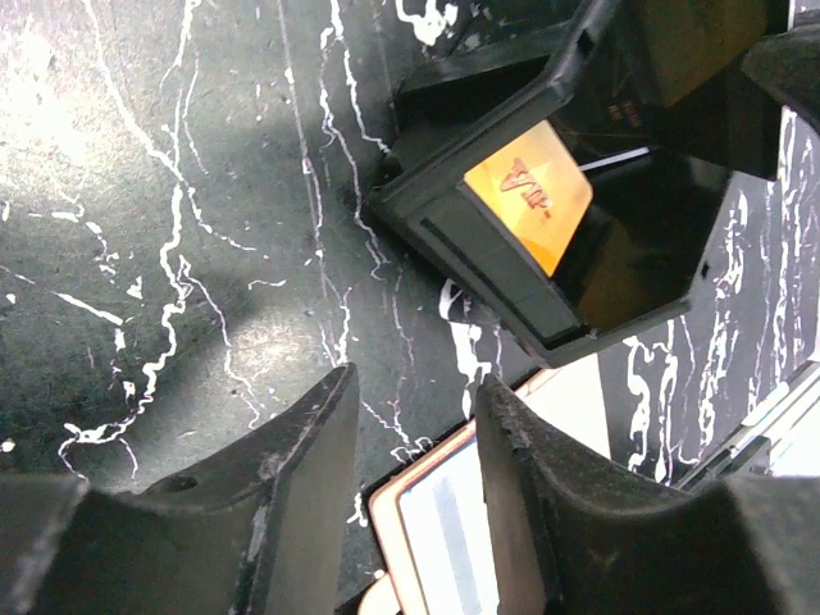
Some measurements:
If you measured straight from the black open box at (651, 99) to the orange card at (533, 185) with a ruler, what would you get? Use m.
0.058
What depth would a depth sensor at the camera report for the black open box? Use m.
0.221
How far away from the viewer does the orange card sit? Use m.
0.227
